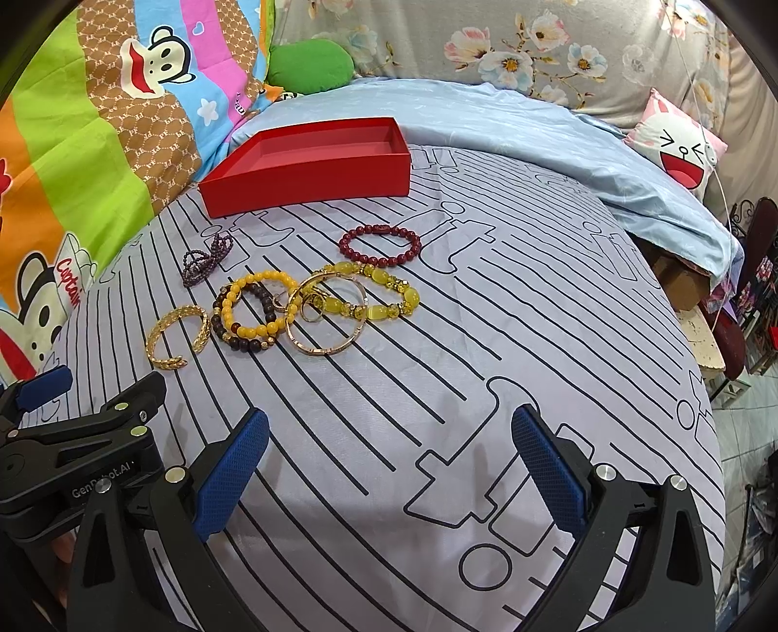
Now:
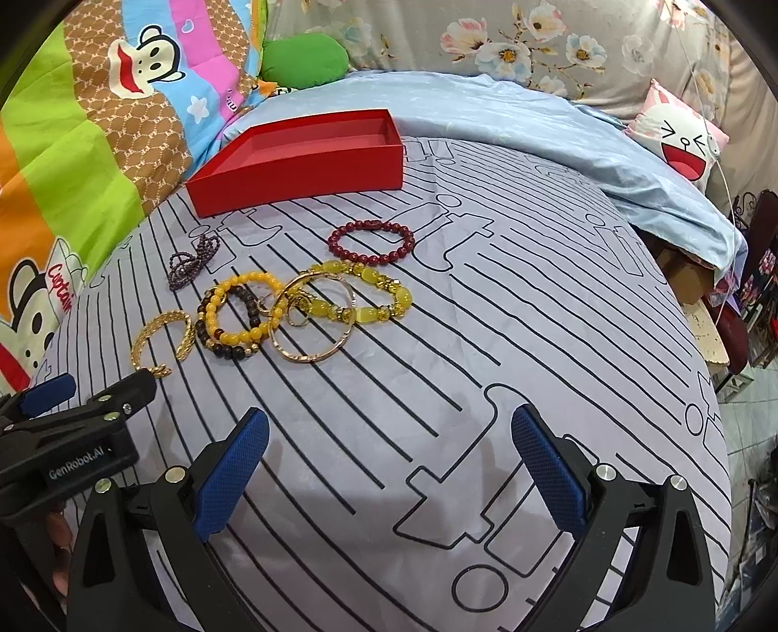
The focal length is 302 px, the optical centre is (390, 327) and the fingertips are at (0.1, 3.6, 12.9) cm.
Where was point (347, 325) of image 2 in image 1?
[359, 321]
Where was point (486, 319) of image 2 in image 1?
[488, 318]
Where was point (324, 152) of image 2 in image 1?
[333, 158]
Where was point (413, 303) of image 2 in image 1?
[420, 302]
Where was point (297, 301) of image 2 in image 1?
[311, 299]
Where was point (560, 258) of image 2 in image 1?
[558, 263]
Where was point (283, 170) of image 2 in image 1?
[292, 175]
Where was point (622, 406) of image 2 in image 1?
[616, 400]
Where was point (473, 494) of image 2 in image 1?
[477, 476]
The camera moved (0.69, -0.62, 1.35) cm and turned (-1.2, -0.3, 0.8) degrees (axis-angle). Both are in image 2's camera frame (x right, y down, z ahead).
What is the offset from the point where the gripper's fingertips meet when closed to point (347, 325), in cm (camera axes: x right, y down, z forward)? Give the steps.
In image 1: (359, 321)
Lens distortion: small
With the camera's turn undone = (359, 321) rotated by (1.2, 0.3, -0.8) degrees = (360, 315)
Shift in x = 360 − 347 = 13 px
Pixels from centre = 360 − 390 = -30 px
Depth = (focal length × move right − pixels from centre × move ahead) ÷ shift = (302 × 0.69 − (-30) × 1.35) ÷ 13 = (208.38 − (-40.5)) ÷ 13 = 248.88 ÷ 13 = 19.1 cm
Right of the camera = (x − centre x) × depth ÷ focal length = (347 − 390) × 19.1 ÷ 302 = -2.7 cm
Down from the camera = (y − centre y) × depth ÷ focal length = (325 − 327) × 19.1 ÷ 302 = -0.1 cm
Offset = (right, down, depth) − fingertips = (-2.7, -0.1, 19.1) − (0.1, 3.6, 12.9) = (-2.8, -3.7, 6.2) cm
Between the fingers? no
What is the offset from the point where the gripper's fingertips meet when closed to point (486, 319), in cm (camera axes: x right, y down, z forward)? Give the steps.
In image 1: (488, 318)
Lens distortion: small
With the camera's turn undone = (488, 318) rotated by (1.2, 0.3, -0.8) degrees = (490, 310)
Shift in y = 310 − 319 = -9 px, too small to triangulate
Estimated depth ≈ 18.6 cm
Right of the camera ≈ 6.1 cm
Down from the camera ≈ -0.5 cm
Offset = (right, down, depth) − fingertips = (6.1, -0.5, 18.6) − (0.1, 3.6, 12.9) = (6.0, -4.1, 5.7) cm
Between the fingers? no
